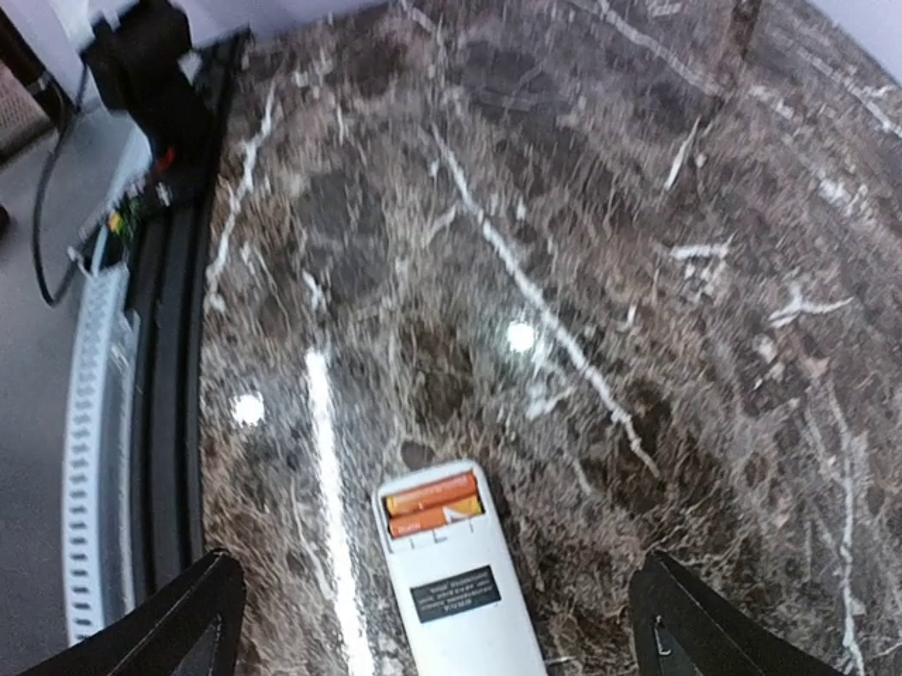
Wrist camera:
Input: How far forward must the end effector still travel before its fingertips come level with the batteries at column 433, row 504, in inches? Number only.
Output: 3.8
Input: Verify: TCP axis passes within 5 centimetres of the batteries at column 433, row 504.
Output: no
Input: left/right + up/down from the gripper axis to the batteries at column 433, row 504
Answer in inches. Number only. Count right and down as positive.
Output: [-0.1, 2.9]
